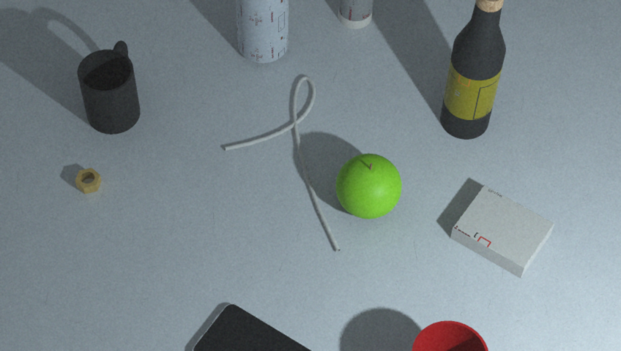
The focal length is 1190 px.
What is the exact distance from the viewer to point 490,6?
1273 millimetres

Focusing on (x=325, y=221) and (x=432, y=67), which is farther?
(x=432, y=67)

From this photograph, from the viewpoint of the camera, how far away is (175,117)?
146.0 centimetres

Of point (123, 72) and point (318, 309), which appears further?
point (123, 72)

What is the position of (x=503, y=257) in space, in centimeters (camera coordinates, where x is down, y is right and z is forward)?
(9.1, 21.6, 133.1)

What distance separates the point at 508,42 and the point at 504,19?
0.128ft

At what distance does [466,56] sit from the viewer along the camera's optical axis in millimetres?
1334

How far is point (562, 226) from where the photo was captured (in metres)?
1.382

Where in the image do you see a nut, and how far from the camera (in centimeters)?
(86, 175), 140.2 centimeters

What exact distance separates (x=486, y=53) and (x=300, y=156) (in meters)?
0.257

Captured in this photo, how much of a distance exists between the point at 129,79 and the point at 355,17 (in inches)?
12.45

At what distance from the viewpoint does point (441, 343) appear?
1246 mm

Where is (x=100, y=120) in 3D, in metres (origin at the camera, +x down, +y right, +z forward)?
(-0.066, -0.251, 1.423)

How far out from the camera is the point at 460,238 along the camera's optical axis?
4.449ft

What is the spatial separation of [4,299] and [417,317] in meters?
0.458

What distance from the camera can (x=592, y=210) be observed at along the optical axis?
1396mm

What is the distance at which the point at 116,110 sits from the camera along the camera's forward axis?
140.7 centimetres

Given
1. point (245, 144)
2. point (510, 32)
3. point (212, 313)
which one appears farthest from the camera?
point (510, 32)
